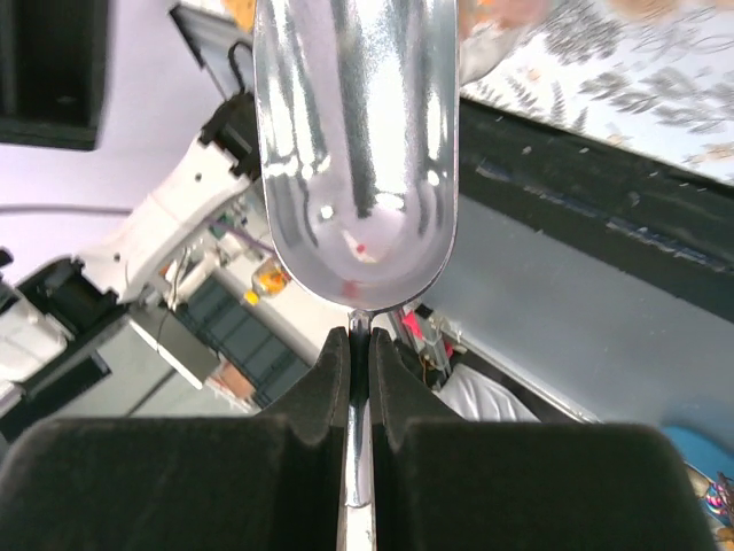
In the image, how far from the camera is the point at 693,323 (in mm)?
394

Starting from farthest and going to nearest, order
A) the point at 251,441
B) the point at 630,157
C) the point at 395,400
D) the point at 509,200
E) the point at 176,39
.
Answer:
the point at 176,39 → the point at 509,200 → the point at 630,157 → the point at 395,400 → the point at 251,441

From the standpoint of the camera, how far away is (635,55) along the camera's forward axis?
0.860 feet

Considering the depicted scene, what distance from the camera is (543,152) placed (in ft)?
1.217

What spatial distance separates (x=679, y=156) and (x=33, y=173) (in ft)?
2.501

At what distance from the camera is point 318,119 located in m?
0.114

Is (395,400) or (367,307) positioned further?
(367,307)

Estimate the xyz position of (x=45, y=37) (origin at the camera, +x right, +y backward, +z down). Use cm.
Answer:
(-9.0, -12.4, -6.8)

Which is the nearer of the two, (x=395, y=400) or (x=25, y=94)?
(x=395, y=400)

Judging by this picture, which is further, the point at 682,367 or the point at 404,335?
the point at 404,335

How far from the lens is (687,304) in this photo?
1.251 feet

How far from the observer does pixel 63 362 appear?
460 mm

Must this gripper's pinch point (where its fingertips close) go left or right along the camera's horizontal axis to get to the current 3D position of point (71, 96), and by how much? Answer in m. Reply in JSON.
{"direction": "left", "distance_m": 0.090}

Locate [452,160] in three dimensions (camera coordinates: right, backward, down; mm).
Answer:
(22, -119, -32)

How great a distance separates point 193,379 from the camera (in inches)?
39.41

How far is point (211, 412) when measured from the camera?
285.5 centimetres

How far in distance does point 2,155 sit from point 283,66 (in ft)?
2.242

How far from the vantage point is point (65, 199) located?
682mm

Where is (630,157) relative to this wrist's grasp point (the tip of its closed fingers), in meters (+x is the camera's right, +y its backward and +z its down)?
(0.188, -0.168, -0.106)

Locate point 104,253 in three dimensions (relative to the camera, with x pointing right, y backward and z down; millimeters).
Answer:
(-282, -480, -30)

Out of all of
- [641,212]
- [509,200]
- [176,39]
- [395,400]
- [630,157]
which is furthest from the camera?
[176,39]

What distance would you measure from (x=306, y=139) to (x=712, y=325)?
0.414 metres

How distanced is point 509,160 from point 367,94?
326mm

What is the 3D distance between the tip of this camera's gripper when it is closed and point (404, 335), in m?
0.947

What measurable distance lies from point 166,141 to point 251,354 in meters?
2.051

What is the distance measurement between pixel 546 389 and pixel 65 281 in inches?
27.92

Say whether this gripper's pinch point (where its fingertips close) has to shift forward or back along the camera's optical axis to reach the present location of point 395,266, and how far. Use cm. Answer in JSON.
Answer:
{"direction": "back", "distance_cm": 2.1}
